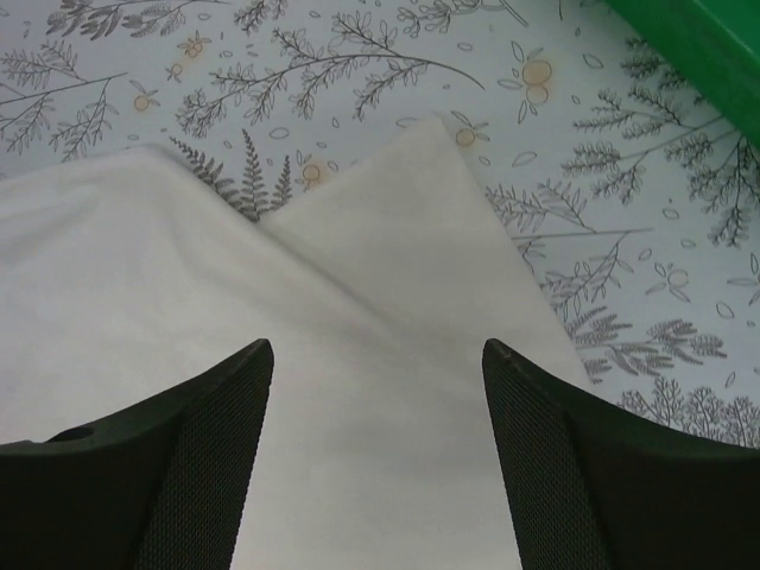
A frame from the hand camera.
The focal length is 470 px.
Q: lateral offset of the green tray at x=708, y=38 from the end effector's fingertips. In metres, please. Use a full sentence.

The left-right offset of the green tray at x=708, y=38 with respect to the end effector is 0.112 m to the right.

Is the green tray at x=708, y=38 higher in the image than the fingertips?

Yes.

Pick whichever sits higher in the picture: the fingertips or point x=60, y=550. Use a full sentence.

The fingertips are higher in the picture.

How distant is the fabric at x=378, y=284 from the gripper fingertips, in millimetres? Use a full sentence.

The straight-line distance between the gripper tips and the fabric at x=378, y=284 is 90 mm.

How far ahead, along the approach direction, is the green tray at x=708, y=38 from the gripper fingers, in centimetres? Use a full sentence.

The approach depth from the fingertips to the green tray at x=708, y=38 is about 8.5 cm.

